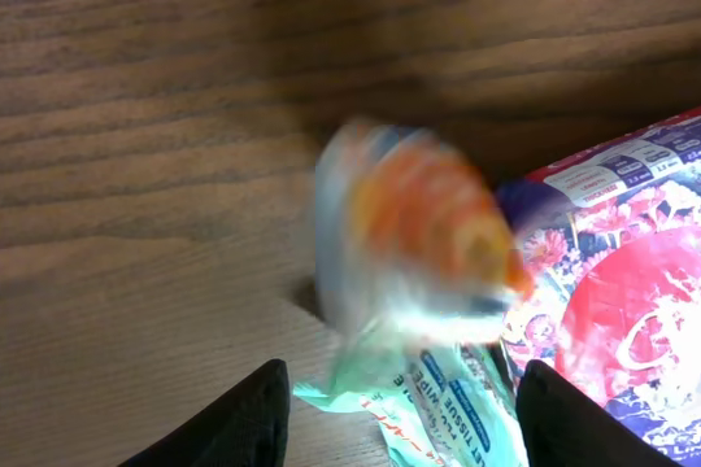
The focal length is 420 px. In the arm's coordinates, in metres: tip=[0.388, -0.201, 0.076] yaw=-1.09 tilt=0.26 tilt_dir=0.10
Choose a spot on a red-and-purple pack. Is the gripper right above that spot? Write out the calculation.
Red-and-purple pack: pixel (684, 286)
Where the gripper would land: (382, 293)
Offset right in the image: about 0.089 m
Offset up in the image: about 0.011 m
Image right, in the arm's axes = (cos(yaw), sin(yaw)) = (cos(-1.09), sin(-1.09)) = (0.462, -0.887)
Image up, in the arm's axes = (-sin(yaw), cos(yaw)) = (0.887, 0.462)
Move = offset right * image right + offset up * image up = 0.089 * (0.462, -0.887) + 0.011 * (0.887, 0.462) = (0.051, -0.074) m
Goal = tip + move = (0.388, -0.201) + (0.051, -0.074) = (0.439, -0.275) m
Distance to move = sqrt(0.051^2 + (-0.074)^2) = 0.090 m
Lined up (within 0.02 m)? 0.090 >= 0.02, so no
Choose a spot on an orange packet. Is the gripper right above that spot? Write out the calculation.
Orange packet: pixel (418, 227)
Where the gripper would land: (382, 293)
Offset right in the image: about 0.012 m
Offset up in the image: about 0.024 m
Image right, in the arm's axes = (cos(yaw), sin(yaw)) = (cos(-1.09), sin(-1.09)) = (0.462, -0.887)
Image up, in the arm's axes = (-sin(yaw), cos(yaw)) = (0.887, 0.462)
Move = offset right * image right + offset up * image up = 0.012 * (0.462, -0.887) + 0.024 * (0.887, 0.462) = (0.027, 0.000) m
Goal = tip + move = (0.388, -0.201) + (0.027, 0.000) = (0.415, -0.201) m
Distance to move = sqrt(0.027^2 + 0.000^2) = 0.027 m
Lined up (within 0.02 m)? 0.027 >= 0.02, so no
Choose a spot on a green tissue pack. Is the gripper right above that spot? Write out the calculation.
Green tissue pack: pixel (438, 409)
Where the gripper would land: (382, 293)
Offset right in the image: about 0.018 m
Offset up in the image: about -0.034 m
Image right, in the arm's axes = (cos(yaw), sin(yaw)) = (cos(-1.09), sin(-1.09)) = (0.462, -0.887)
Image up, in the arm's axes = (-sin(yaw), cos(yaw)) = (0.887, 0.462)
Move = offset right * image right + offset up * image up = 0.018 * (0.462, -0.887) + (-0.034) * (0.887, 0.462) = (-0.022, -0.032) m
Goal = tip + move = (0.388, -0.201) + (-0.022, -0.032) = (0.366, -0.233) m
Distance to move = sqrt((-0.022)^2 + (-0.032)^2) = 0.039 m
Lined up (within 0.02 m)? 0.039 >= 0.02, so no
